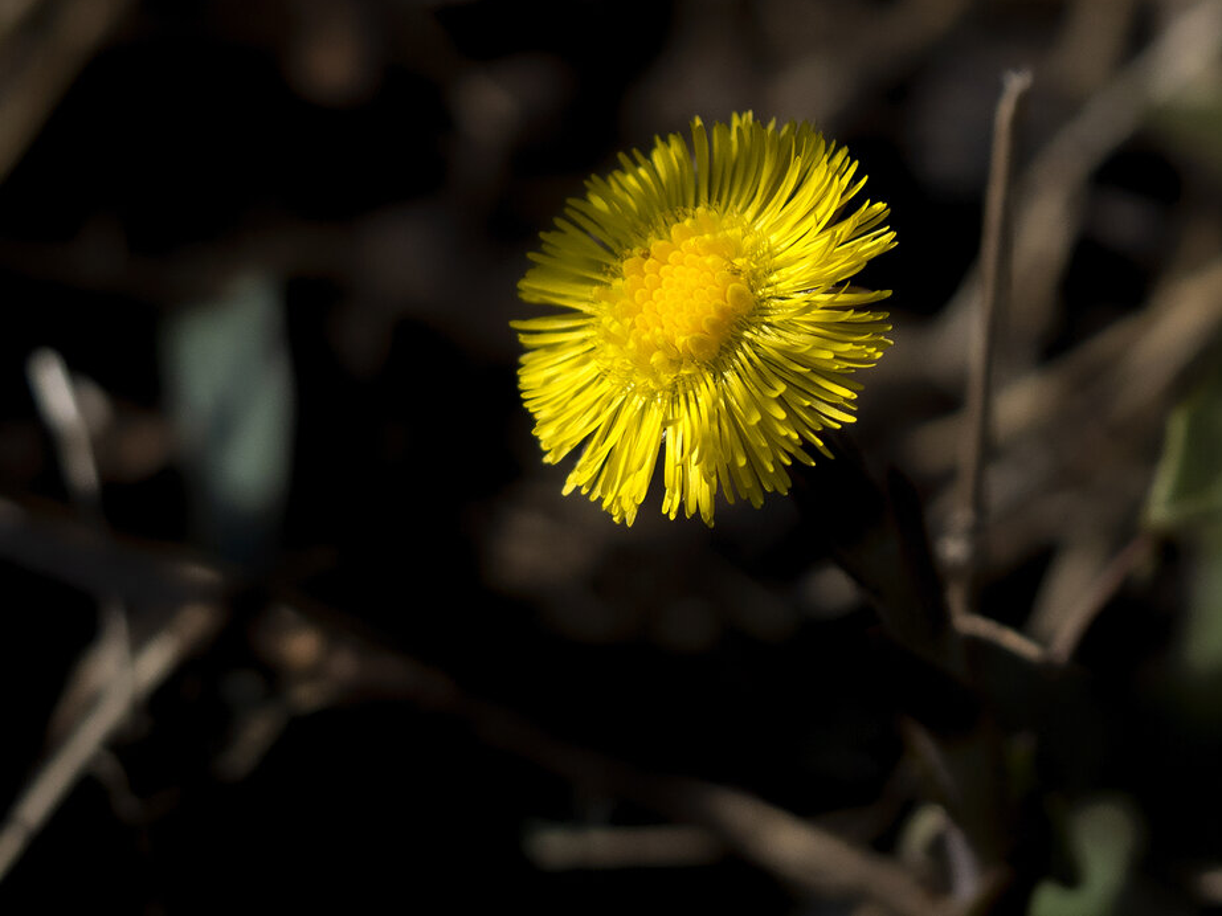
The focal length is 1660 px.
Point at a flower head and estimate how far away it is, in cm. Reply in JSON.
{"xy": [702, 318], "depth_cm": 9.5}
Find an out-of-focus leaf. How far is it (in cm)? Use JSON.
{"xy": [232, 416], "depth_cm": 13.7}
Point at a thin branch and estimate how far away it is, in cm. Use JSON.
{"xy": [981, 352], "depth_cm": 10.8}
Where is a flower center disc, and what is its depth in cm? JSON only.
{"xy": [677, 299], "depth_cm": 9.6}
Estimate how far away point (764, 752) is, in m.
0.13
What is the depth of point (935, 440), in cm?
14.4
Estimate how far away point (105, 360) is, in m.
0.15
